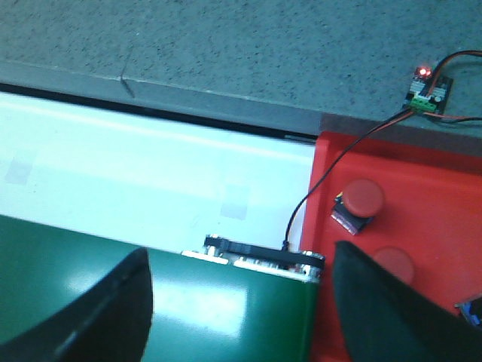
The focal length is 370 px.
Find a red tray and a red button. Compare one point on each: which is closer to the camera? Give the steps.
Red tray: pixel (429, 218), depth ≈ 40.4 cm
Red button: pixel (362, 197), depth ≈ 34.2 cm
Comparison: 34.2 < 40.4
Closer: red button
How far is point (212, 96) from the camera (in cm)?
38.1
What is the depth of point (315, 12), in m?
0.399
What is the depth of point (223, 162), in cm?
45.0
